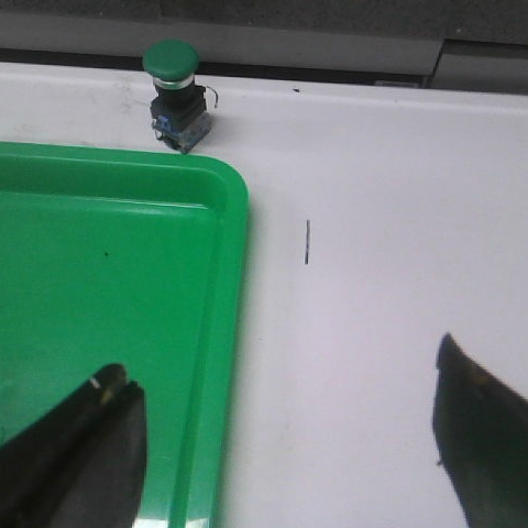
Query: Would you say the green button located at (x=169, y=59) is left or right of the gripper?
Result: Left
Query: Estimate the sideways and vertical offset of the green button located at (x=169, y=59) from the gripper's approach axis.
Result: 0.076 metres to the left, 0.063 metres up
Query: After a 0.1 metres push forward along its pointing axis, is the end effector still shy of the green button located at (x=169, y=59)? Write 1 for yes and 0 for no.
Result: 1
